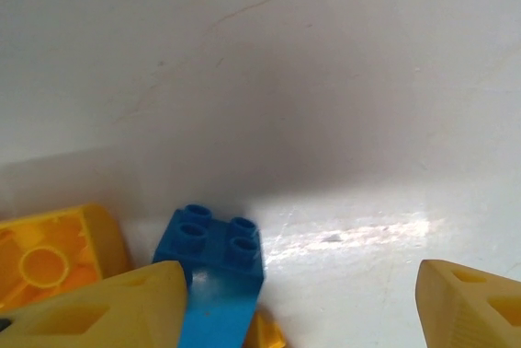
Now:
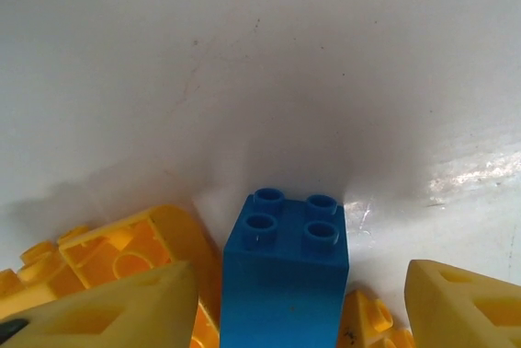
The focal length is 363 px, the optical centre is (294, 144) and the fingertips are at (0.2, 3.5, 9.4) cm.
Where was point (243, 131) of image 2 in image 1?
[184, 148]
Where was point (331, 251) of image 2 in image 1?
[250, 264]
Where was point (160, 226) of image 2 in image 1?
[90, 223]
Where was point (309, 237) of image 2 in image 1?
[234, 248]
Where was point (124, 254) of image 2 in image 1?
[38, 248]
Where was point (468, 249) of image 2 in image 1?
[354, 281]
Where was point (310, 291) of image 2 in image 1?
[228, 295]
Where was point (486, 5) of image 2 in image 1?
[395, 90]
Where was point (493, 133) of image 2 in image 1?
[387, 188]
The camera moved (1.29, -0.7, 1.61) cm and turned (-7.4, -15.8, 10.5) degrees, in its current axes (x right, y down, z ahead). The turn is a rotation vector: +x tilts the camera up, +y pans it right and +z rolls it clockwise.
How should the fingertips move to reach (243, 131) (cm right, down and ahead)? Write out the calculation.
Match in image 1: (184, 148)
Lens distortion: small
Without the rotation = (184, 148) rotated by (7.4, 15.8, -10.5) degrees = (285, 112)
Parallax in x = 285 - 243 = 42 px
Pixels from centre = 285 - 294 = -9 px
Depth = (focal length * move right - pixels from centre * move ahead) / parallax = (363 * 1.29 - (-9) * 1.61) / 42 = (468.27 - (-14.49)) / 42 = 482.76 / 42 = 11.5 cm
Right of the camera = (x - centre x) * depth / focal length = (243 - 294) * 11.5 / 363 = -1.6 cm
Down from the camera = (y - centre y) * depth / focal length = (131 - 144) * 11.5 / 363 = -0.4 cm
From the fingertips = (right, down, depth) - fingertips = (-1.6, -0.4, 11.5) - (0.2, 3.5, 9.4) = (-1.8, -3.9, 2.1) cm
Between the fingers? no
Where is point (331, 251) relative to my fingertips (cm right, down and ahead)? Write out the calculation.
Match in image 1: (250, 264)
Lens distortion: small
Without the rotation = (250, 264) rotated by (7.4, 15.8, -10.5) degrees = (368, 212)
Parallax in y = 212 - 251 = -39 px
Pixels from centre = 212 - 144 = 68 px
Depth = (focal length * move down - pixels from centre * move ahead) / parallax = (363 * (-0.7) - 68 * 1.61) / (-39) = (-254.1 - 109.48) / (-39) = -363.58 / (-39) = 9.3 cm
Right of the camera = (x - centre x) * depth / focal length = (331 - 294) * 9.3 / 363 = 0.9 cm
Down from the camera = (y - centre y) * depth / focal length = (251 - 144) * 9.3 / 363 = 2.7 cm
From the fingertips = (right, down, depth) - fingertips = (0.9, 2.7, 9.3) - (0.2, 3.5, 9.4) = (0.7, -0.8, -0.1) cm
Between the fingers? yes
